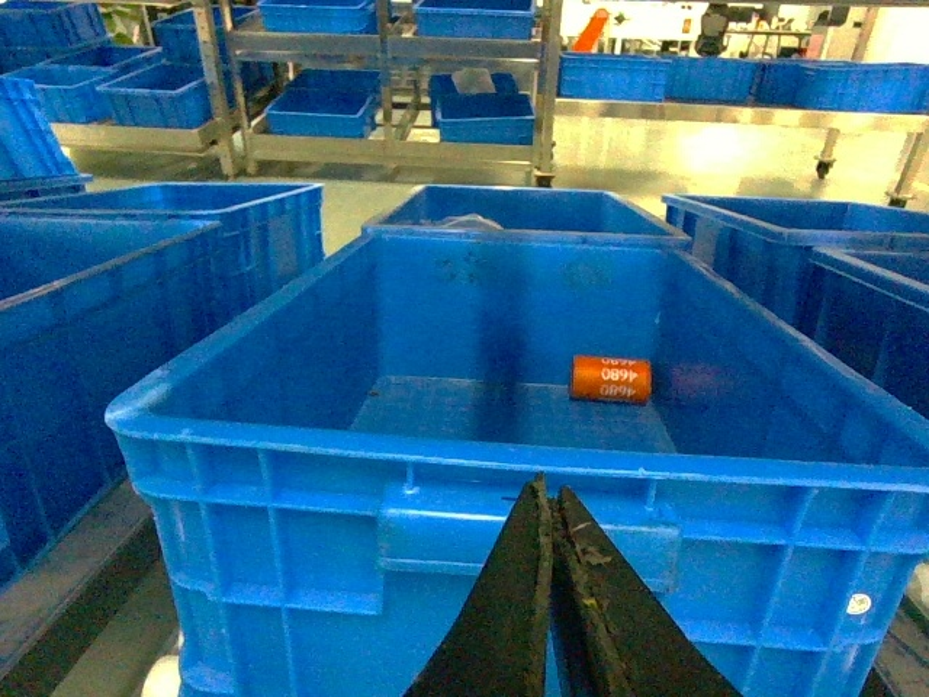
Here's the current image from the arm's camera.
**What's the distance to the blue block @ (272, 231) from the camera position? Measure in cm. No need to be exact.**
82 centimetres from the camera.

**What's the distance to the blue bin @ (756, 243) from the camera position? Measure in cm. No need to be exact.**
68 centimetres from the camera.

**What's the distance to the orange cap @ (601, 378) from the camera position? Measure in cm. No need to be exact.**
58 centimetres from the camera.

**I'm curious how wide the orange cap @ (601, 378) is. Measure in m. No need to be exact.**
Best guess: 0.04 metres.

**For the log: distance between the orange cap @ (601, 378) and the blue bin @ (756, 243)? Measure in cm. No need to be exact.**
It's about 27 centimetres.

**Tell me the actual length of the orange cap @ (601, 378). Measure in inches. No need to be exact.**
Best guess, 3 inches.

